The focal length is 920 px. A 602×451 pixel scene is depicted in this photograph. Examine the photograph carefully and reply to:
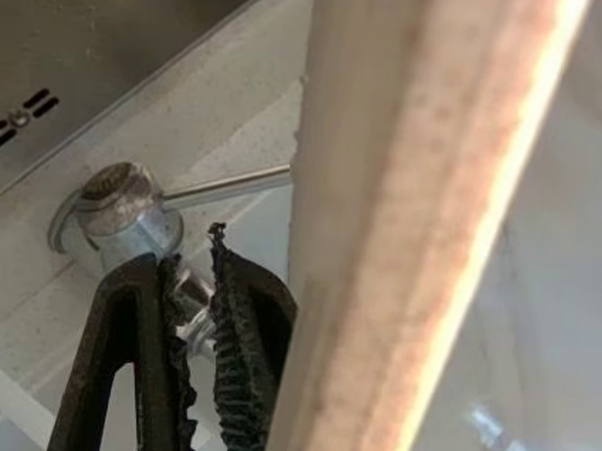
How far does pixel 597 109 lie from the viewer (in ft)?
2.29

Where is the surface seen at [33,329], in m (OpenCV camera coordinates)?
(-0.163, 0.063, 0.535)

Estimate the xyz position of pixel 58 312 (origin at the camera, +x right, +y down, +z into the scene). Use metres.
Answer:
(-0.148, 0.053, 0.542)

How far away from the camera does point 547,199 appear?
650 mm

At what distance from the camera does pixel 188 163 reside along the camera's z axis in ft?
1.98

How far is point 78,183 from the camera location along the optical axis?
511 millimetres

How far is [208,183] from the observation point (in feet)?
1.97

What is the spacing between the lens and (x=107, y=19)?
0.55m

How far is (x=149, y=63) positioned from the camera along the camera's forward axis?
53.7 cm

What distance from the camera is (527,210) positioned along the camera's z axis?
645 millimetres

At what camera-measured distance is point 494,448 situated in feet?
1.80

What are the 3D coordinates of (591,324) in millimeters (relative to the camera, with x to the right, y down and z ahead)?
(173, 62, 602)

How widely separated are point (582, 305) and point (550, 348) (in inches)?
1.52
